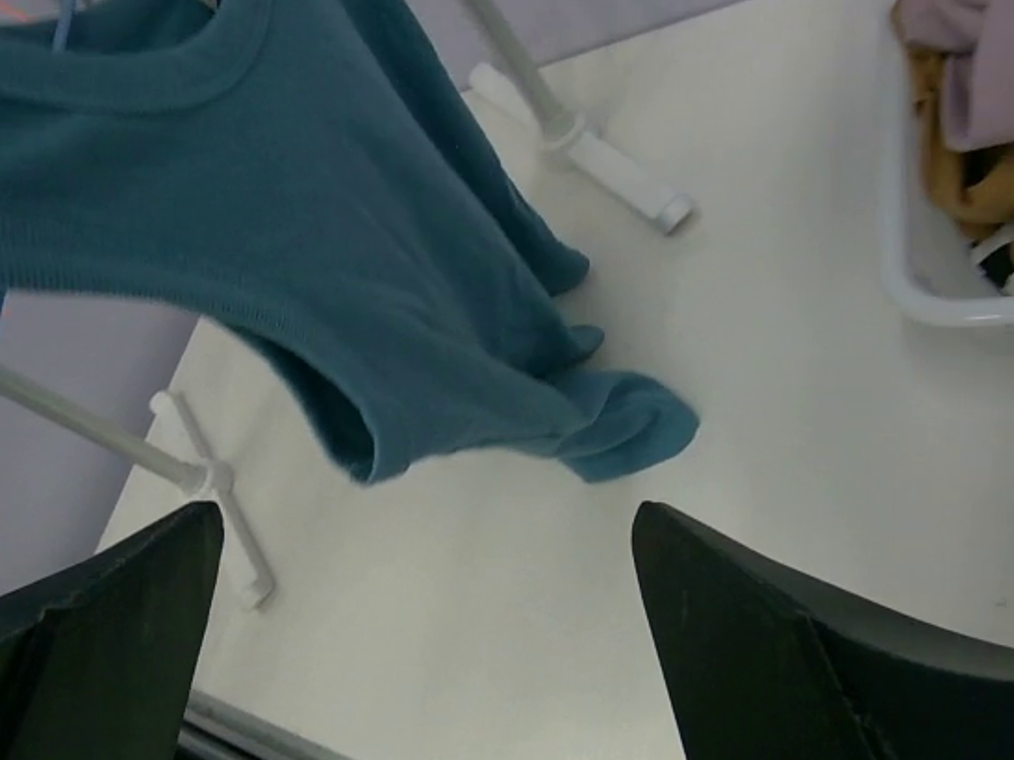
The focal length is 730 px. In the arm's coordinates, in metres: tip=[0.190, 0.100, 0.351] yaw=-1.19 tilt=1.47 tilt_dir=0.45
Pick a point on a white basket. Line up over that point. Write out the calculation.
White basket: at (927, 271)
Going straight down, the gripper lands at: (792, 741)
Offset right in the image ≈ 0.135 m
Offset up in the image ≈ 0.196 m
Image right, in the arm's axes = (cos(yaw), sin(yaw)) = (cos(-1.19), sin(-1.19)) = (0.372, -0.928)
Image up, in the arm's axes = (-sin(yaw), cos(yaw)) = (0.928, 0.372)
Move = offset right × image right + offset up × image up = 0.135 × (0.372, -0.928) + 0.196 × (0.928, 0.372) = (0.232, -0.052) m
New position = tip + move = (0.190, 0.100) + (0.232, -0.052) = (0.422, 0.048) m
Length of the move = √(0.232² + (-0.052)²) = 0.238 m
Lined up to begin with (within 0.02 m)? 0.238 ≥ 0.02, so no
